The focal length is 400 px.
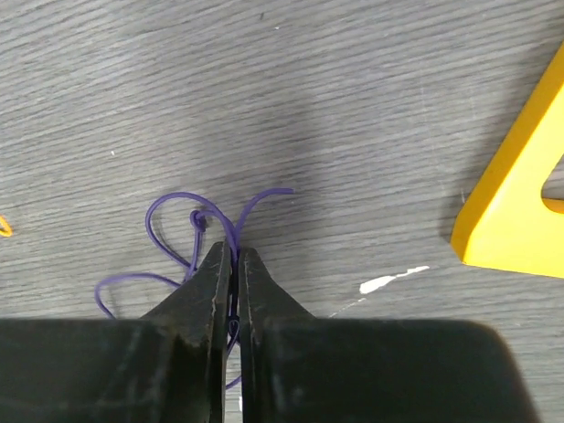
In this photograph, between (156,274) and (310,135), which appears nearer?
(310,135)

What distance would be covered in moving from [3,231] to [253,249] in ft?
0.382

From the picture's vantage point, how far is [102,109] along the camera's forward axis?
0.459ft

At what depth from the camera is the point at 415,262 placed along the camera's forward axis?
0.474ft

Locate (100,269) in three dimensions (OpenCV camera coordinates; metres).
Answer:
(-0.078, 0.025, 0.163)

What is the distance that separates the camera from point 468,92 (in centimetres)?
12.5

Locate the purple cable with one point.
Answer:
(168, 227)

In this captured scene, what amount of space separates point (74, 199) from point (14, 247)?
0.140 ft

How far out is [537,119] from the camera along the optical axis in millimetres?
113

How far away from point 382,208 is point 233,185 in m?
0.053

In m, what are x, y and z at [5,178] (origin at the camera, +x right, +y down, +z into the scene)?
(-0.116, -0.014, 0.154)

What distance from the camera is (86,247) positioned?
0.160 metres

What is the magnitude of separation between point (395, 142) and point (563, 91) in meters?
0.043

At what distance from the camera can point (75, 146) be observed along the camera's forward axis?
14.6cm

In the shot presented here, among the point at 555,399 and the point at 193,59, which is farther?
the point at 555,399

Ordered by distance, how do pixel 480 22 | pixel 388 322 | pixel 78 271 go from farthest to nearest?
pixel 78 271
pixel 480 22
pixel 388 322

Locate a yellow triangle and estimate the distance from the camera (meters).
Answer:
(529, 200), 0.117 meters

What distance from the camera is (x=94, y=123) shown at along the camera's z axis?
0.465 ft

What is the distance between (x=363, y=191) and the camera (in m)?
0.139
